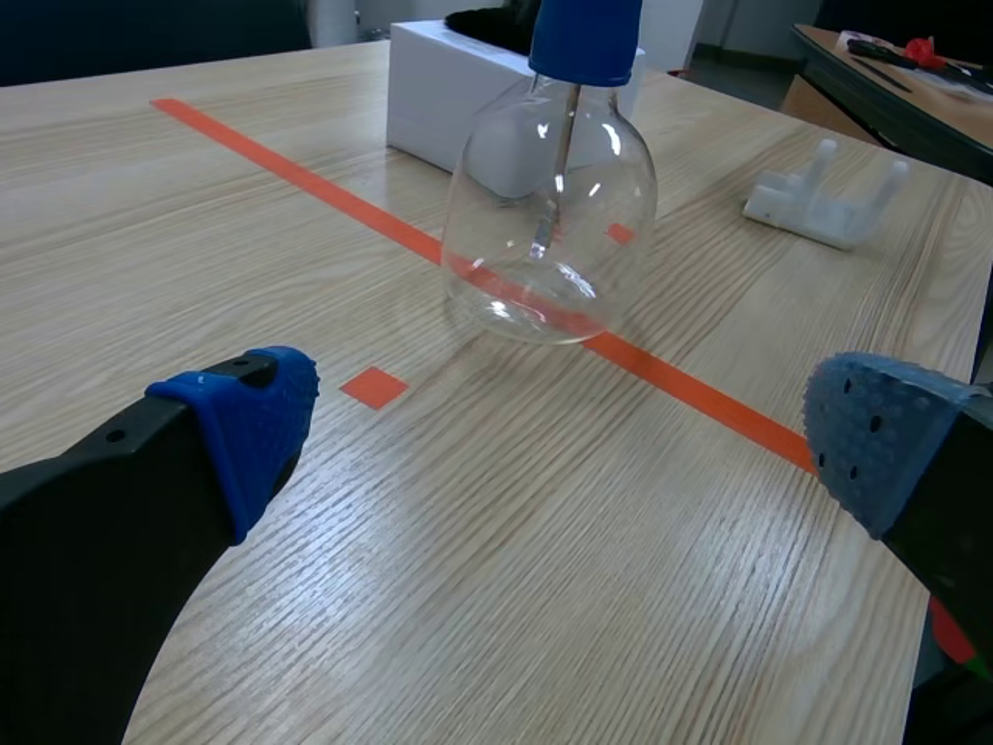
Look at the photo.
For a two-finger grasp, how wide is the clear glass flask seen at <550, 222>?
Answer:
The clear glass flask seen at <550, 222> measures 86 mm across.
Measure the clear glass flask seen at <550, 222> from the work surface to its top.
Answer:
In this pose, the height of the clear glass flask seen at <550, 222> is 105 mm.
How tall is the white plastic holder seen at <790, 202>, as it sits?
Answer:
In this pose, the height of the white plastic holder seen at <790, 202> is 35 mm.
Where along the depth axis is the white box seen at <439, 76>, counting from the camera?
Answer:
Relative to the camera, the white box seen at <439, 76> sits at a depth of 385 mm.
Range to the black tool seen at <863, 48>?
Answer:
Relative to the camera, the black tool seen at <863, 48> sits at a depth of 1209 mm.
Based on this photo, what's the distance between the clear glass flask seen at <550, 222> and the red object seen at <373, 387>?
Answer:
The straight-line distance between the clear glass flask seen at <550, 222> and the red object seen at <373, 387> is 96 mm.
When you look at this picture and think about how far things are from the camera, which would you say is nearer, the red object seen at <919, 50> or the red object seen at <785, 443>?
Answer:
Comparing the red object seen at <919, 50> with the red object seen at <785, 443>, the nearer to the camera is the red object seen at <785, 443>.
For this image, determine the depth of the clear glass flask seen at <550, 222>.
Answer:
Judging by eye, the clear glass flask seen at <550, 222> is 240 mm from the camera.
